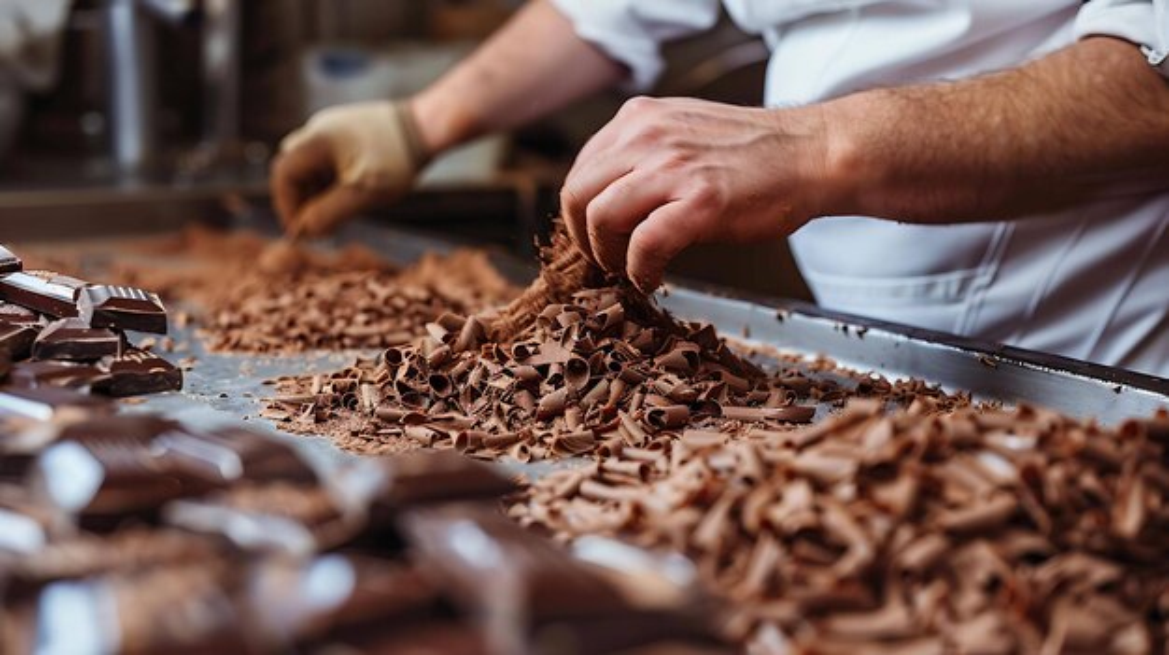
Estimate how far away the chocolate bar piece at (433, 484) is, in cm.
57.1
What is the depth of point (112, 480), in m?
0.568
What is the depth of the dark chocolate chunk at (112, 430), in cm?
59.7
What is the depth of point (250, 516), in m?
0.552
